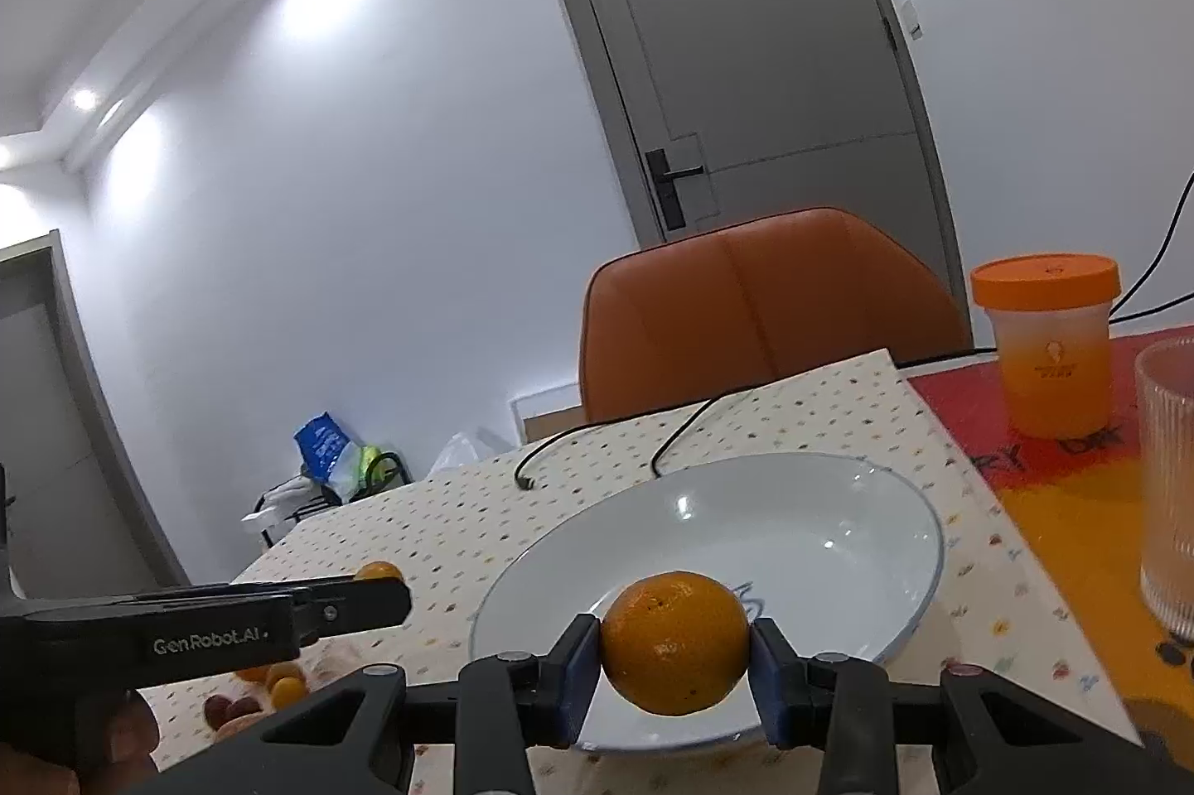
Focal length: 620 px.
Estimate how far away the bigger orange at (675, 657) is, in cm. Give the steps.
True size ≈ 3.1 cm
Edges: (675, 571), (675, 715)
Size in pixels = 715 − 571 = 144 px
Distance from the camera = focal length × true size ÷ size in pixels = 620 × 3.1 ÷ 144 = 13.3 cm
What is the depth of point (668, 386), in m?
0.68
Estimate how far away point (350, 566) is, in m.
0.48
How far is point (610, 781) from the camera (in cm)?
21.1
